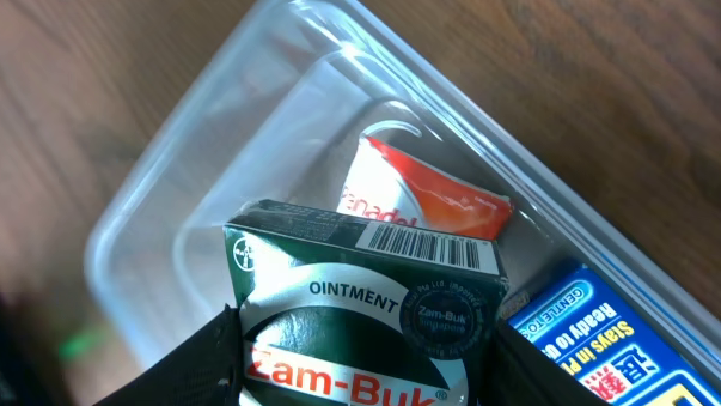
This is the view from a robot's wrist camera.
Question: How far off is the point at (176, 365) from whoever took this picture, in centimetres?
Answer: 7

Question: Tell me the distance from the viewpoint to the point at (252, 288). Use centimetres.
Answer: 9

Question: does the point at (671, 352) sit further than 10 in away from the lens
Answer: Nope.

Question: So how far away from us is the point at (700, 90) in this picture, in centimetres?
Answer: 16

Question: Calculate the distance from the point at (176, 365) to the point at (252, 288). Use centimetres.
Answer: 2

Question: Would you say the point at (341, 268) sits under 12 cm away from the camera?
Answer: Yep.

